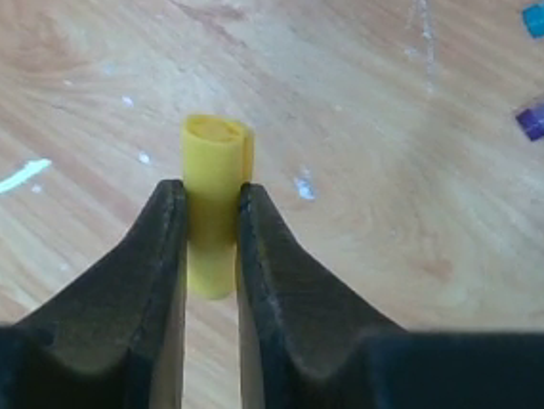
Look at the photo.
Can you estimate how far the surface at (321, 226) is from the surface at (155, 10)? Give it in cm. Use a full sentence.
From the surface at (155, 10) to the surface at (321, 226) it is 9 cm.
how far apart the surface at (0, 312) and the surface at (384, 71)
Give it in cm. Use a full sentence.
The direct distance between the surface at (0, 312) and the surface at (384, 71) works out to 17 cm.
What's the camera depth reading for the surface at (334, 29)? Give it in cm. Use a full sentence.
The camera sees the surface at (334, 29) at a depth of 24 cm.
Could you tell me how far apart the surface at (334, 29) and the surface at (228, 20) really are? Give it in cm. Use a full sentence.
The 3D distance between the surface at (334, 29) and the surface at (228, 20) comes to 4 cm.
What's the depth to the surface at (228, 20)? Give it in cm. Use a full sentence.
The camera depth at the surface at (228, 20) is 25 cm.
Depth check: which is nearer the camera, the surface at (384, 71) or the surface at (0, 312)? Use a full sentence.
When the surface at (384, 71) and the surface at (0, 312) are compared by distance to the camera, the closer is the surface at (384, 71).
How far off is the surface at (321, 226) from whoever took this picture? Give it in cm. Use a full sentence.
The photo places the surface at (321, 226) at a depth of 25 cm.
